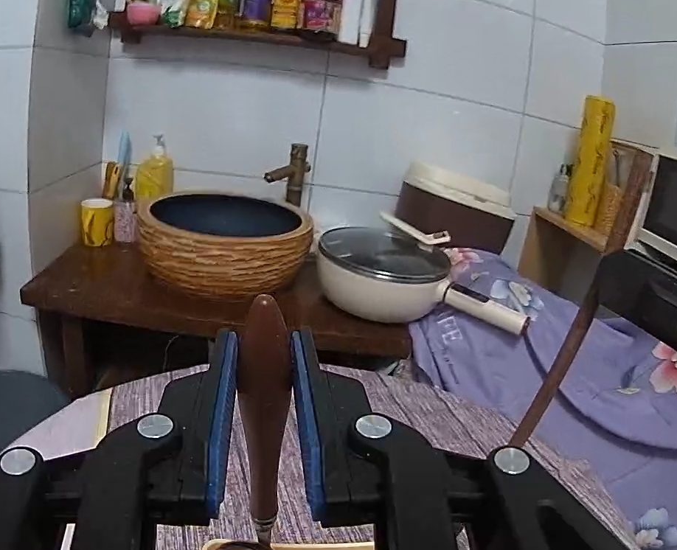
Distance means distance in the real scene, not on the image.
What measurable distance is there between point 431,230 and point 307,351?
3.159 feet

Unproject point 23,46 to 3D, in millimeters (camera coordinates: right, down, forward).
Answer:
(-588, -427, 625)

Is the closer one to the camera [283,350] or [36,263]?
[283,350]

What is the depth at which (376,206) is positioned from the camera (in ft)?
4.13

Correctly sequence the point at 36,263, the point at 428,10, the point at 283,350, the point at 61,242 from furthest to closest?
the point at 428,10, the point at 61,242, the point at 36,263, the point at 283,350

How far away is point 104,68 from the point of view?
3.222 feet

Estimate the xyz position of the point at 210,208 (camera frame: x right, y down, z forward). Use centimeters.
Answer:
(-31.3, -16.2, 107.2)

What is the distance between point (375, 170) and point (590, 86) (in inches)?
30.59

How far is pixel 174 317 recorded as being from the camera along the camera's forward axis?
0.80m

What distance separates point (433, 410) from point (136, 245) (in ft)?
2.66

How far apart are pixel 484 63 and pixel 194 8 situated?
0.80 m

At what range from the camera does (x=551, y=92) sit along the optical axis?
46.88 inches

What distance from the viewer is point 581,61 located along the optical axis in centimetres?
116.3

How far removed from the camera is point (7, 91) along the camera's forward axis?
652 mm

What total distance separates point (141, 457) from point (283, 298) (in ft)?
2.90

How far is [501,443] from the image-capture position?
60.5cm

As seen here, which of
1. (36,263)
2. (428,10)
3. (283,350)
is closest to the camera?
(283,350)

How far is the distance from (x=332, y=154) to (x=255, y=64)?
0.32 metres

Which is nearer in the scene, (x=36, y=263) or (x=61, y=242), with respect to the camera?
(x=36, y=263)

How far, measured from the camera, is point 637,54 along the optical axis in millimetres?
1008

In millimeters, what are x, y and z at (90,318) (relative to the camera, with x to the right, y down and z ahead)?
(-478, 95, 787)

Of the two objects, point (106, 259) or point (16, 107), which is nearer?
point (16, 107)

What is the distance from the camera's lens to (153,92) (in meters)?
1.06
